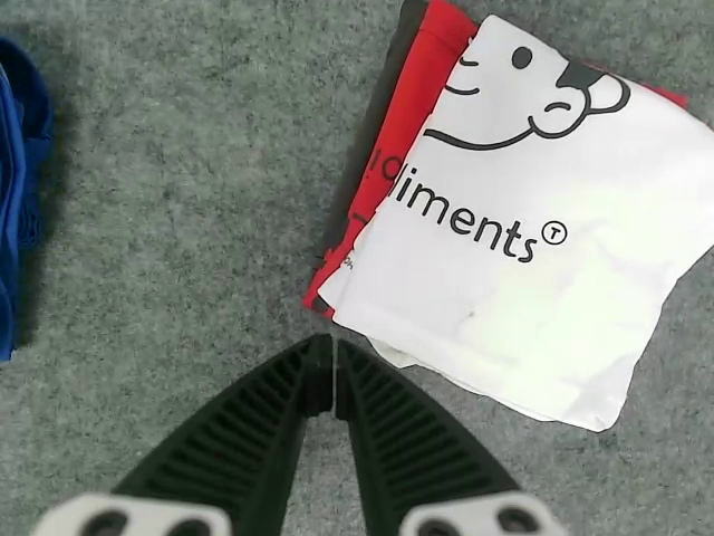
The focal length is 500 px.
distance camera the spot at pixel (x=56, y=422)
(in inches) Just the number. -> 10.4
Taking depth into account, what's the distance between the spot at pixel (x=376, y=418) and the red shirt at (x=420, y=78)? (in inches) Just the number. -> 7.6
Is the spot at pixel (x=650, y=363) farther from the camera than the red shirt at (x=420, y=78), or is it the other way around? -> spot at pixel (x=650, y=363)
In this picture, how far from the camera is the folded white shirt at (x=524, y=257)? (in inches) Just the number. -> 9.5
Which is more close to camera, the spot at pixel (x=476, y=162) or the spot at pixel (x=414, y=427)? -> spot at pixel (x=414, y=427)
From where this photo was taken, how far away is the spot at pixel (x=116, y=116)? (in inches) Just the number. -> 10.0
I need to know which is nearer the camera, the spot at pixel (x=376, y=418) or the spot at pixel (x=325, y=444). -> spot at pixel (x=376, y=418)
